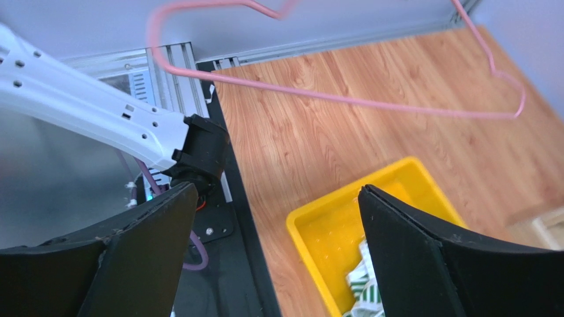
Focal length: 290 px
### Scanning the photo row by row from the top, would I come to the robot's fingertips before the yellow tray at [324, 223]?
Yes.

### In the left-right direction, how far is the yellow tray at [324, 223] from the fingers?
Right: 0.075 m.

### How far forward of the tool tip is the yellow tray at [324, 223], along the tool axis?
0.130 m.

